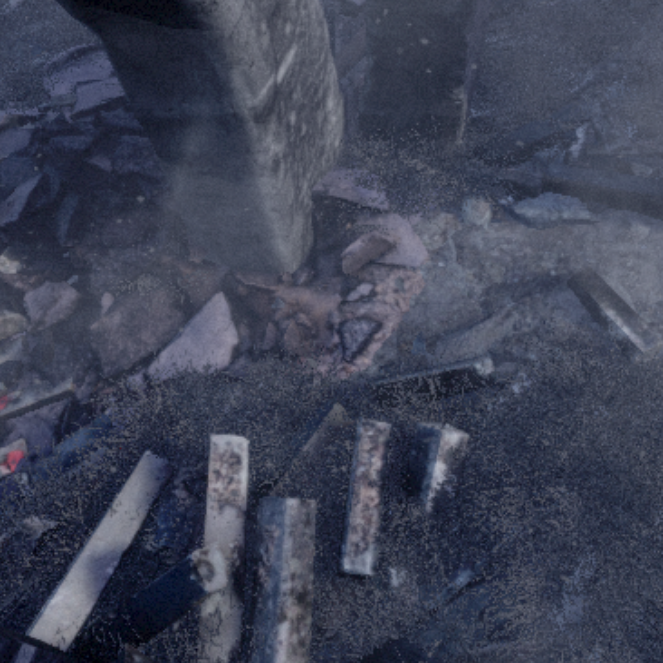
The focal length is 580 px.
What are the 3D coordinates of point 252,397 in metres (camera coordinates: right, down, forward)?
(-0.53, 0.46, 3.89)

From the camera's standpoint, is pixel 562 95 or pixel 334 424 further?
pixel 562 95

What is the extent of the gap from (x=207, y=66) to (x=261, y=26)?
394 millimetres

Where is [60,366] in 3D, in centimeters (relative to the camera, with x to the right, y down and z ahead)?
(-203, 27, 431)

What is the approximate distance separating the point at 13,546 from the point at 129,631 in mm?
1024

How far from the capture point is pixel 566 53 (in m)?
5.93

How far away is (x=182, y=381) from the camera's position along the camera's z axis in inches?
154

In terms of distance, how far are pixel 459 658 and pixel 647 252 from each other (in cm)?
330

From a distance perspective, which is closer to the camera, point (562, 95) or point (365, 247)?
point (365, 247)

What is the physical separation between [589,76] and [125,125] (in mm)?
4257

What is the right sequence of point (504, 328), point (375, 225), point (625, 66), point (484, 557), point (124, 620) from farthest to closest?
point (625, 66)
point (375, 225)
point (504, 328)
point (484, 557)
point (124, 620)

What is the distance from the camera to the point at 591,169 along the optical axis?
4864mm

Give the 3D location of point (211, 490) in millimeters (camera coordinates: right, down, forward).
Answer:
(-658, 870, 3108)

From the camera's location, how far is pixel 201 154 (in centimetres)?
383

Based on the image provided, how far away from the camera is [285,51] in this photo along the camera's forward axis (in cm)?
380

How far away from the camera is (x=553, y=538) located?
10.0 ft

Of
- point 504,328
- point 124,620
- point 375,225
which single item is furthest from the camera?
point 375,225

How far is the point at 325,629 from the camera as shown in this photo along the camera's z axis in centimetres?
298

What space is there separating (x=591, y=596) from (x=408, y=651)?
3.25ft

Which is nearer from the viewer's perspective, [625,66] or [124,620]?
[124,620]

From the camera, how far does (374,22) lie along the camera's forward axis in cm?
491

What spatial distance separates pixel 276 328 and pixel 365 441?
132cm

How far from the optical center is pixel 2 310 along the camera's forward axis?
464 centimetres
